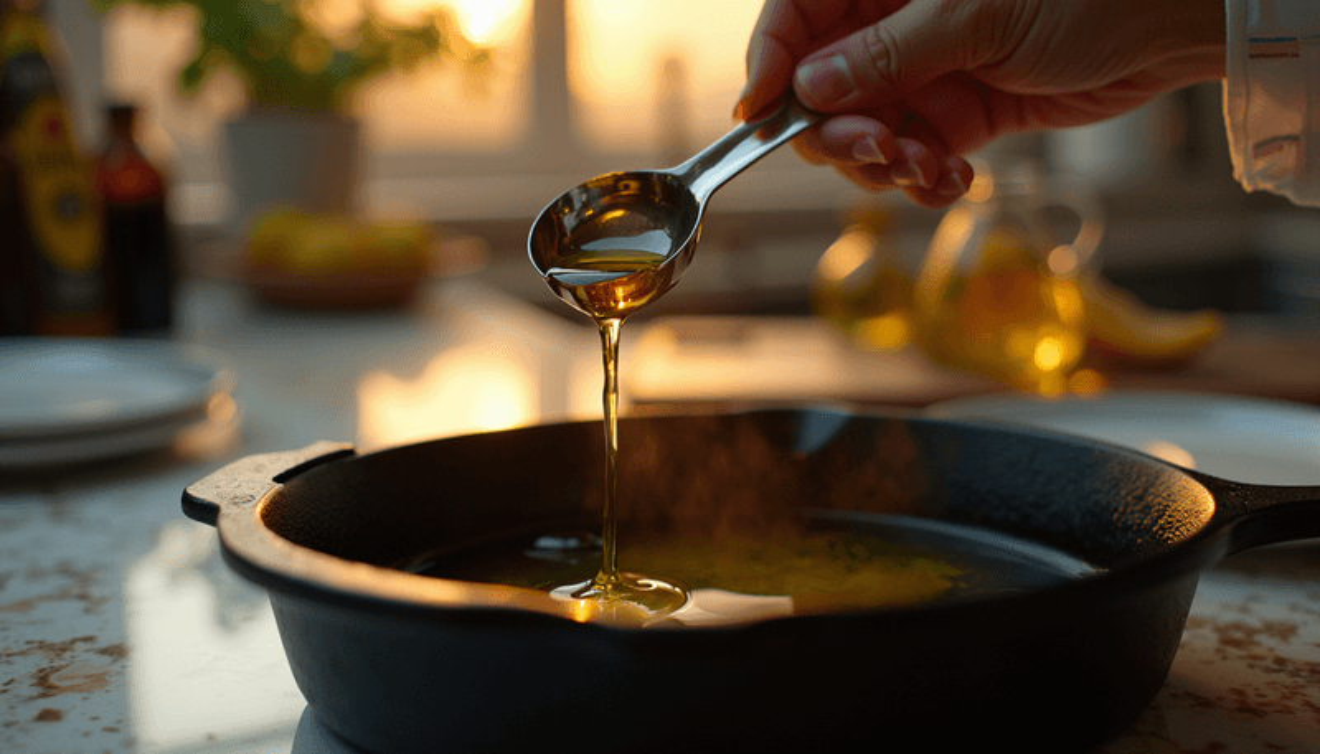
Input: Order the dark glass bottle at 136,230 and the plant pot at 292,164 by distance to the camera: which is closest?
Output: the dark glass bottle
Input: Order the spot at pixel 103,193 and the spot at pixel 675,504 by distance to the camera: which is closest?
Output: the spot at pixel 675,504
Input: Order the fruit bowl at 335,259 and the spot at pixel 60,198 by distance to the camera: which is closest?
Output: the spot at pixel 60,198
